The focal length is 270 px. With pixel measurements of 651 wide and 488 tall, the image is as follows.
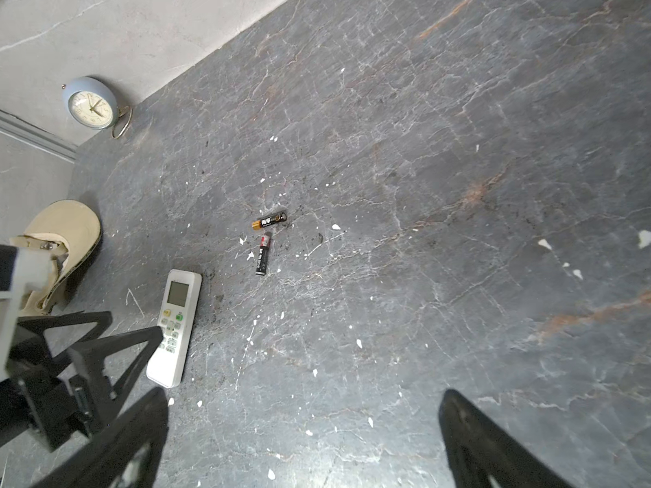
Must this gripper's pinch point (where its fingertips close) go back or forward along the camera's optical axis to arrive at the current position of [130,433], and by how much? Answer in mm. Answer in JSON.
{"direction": "back", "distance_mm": 26}

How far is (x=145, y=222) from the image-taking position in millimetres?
437

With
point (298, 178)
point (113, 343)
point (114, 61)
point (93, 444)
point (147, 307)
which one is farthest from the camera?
point (114, 61)

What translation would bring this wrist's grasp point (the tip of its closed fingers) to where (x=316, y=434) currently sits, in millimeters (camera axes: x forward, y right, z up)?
(147, 0, -107)

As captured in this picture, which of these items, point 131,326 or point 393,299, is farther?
point 131,326

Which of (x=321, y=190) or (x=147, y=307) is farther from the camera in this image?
(x=147, y=307)

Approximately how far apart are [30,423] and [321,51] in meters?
0.442

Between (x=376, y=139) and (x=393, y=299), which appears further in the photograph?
(x=376, y=139)

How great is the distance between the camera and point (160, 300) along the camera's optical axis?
1.235ft

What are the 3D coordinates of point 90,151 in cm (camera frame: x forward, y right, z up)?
(61.4, -56.5, 20.8)

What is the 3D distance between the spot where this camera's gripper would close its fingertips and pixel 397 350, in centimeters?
15.2

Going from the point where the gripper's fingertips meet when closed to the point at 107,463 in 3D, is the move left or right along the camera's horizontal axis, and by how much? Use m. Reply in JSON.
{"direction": "left", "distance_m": 0.043}

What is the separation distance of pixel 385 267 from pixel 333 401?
4.72 inches

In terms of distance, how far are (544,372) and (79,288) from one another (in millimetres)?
692

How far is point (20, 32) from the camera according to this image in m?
0.432

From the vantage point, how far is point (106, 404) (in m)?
0.206

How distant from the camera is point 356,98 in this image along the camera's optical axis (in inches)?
11.90

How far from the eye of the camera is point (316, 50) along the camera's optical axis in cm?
34.7

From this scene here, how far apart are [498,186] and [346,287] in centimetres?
14.5

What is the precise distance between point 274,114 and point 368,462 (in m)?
0.364

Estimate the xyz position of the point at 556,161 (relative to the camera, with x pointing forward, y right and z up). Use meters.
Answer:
(0.211, 0.166, 0.056)

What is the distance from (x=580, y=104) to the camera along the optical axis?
0.213m

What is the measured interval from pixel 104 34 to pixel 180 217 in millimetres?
349

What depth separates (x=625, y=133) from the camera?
0.652ft

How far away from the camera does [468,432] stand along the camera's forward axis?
8.1cm

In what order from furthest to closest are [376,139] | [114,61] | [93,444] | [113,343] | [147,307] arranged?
[114,61] > [147,307] > [376,139] > [113,343] > [93,444]

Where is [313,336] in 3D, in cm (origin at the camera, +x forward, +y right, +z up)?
(26.2, -1.3, -8.4)
